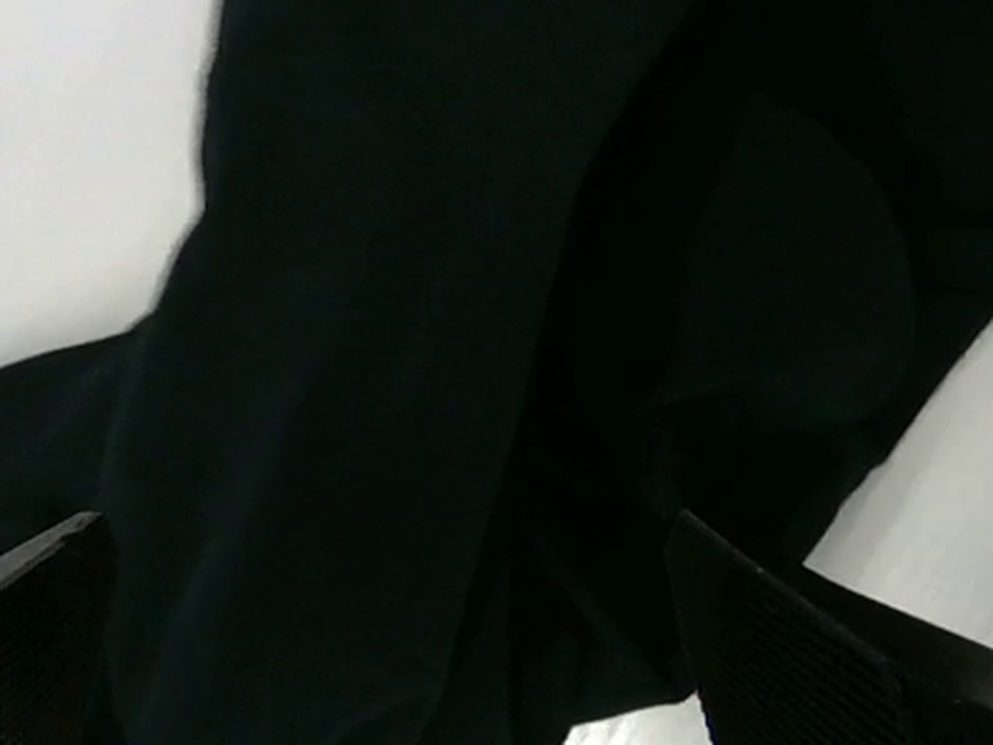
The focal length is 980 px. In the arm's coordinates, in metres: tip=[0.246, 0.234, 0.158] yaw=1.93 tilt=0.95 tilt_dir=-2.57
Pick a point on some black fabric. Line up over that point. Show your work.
Black fabric: at (626, 156)
Where the gripper would land: (460, 518)
Gap right in the image ~ 0.033 m
Gap up in the image ~ 0.079 m
Image right, in the arm's axes = (cos(yaw), sin(yaw)) = (cos(1.93), sin(1.93)) = (-0.352, 0.936)
Image up, in the arm's axes = (-sin(yaw), cos(yaw)) = (-0.936, -0.352)
Move = gap right * image right + gap up * image up = 0.033 * (-0.352, 0.936) + 0.079 * (-0.936, -0.352) = (-0.086, 0.003) m
Target = tip + move = (0.246, 0.234) + (-0.086, 0.003) = (0.160, 0.237) m
Length of the move = sqrt((-0.086)**2 + 0.003**2) = 0.086 m
Lined up already (within 0.02 m)? 0.086 >= 0.02, so no
